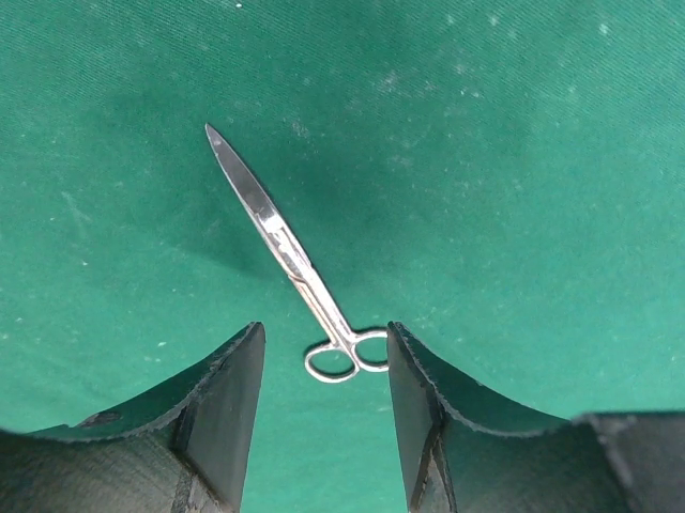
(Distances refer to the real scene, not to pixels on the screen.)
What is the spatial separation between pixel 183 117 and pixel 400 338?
0.091 metres

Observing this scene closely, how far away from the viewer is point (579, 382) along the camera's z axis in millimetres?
228

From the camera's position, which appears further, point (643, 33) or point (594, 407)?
point (594, 407)

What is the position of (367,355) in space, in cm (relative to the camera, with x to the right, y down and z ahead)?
(0.9, 4.6, 20.1)

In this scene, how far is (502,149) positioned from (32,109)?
140 mm

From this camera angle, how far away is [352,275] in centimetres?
16.6

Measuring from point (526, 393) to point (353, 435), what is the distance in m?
0.103

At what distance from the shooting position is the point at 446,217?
150mm

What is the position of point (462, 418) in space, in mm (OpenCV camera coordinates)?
(19, 26, 69)

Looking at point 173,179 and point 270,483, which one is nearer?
point 173,179

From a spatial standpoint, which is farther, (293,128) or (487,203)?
(487,203)

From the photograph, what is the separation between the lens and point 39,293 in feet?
0.532

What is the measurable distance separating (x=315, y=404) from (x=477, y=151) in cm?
15.9

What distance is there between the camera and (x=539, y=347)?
205 mm

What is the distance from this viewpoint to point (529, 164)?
13.7 centimetres

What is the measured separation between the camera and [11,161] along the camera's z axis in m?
0.127

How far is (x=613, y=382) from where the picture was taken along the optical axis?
230 millimetres

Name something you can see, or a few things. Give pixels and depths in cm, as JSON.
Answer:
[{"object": "steel scissors", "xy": [287, 248], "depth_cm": 15.4}, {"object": "dark green drape", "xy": [514, 191], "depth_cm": 14.4}]
